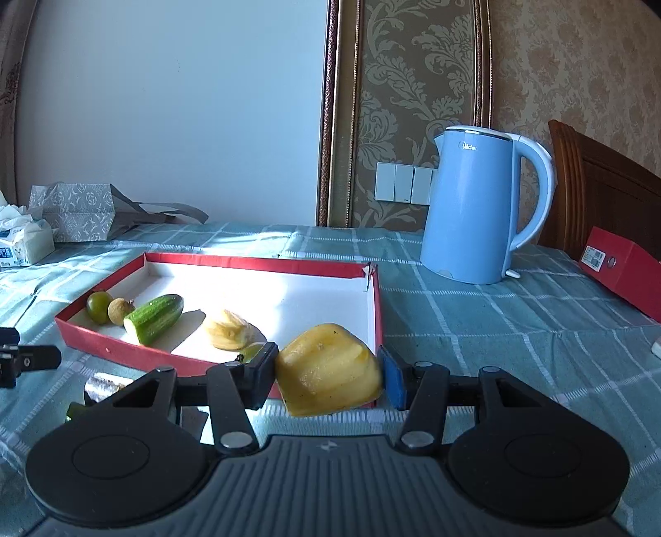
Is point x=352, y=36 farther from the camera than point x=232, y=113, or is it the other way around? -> Point x=232, y=113.
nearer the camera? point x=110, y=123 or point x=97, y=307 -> Point x=97, y=307.
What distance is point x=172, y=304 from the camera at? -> Around 277 millimetres.
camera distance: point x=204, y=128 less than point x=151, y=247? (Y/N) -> N.
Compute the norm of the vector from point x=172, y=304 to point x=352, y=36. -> Around 665 millimetres.
